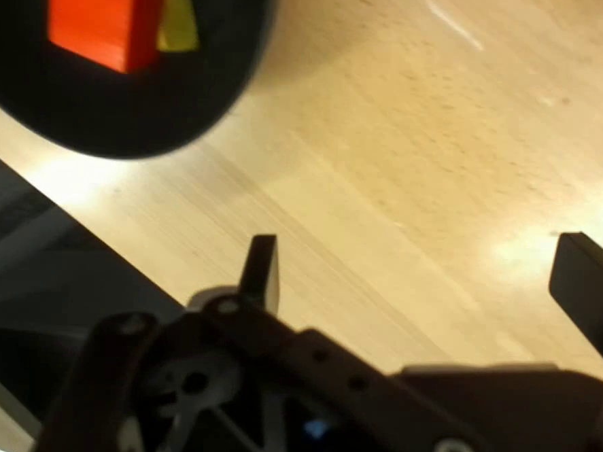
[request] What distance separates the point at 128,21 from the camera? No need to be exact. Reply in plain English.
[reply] The camera is 22 cm from the point at 128,21.
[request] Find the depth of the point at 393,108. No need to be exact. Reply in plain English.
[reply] Roughly 26 cm.
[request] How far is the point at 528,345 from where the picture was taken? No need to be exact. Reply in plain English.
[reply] Approximately 31 cm.
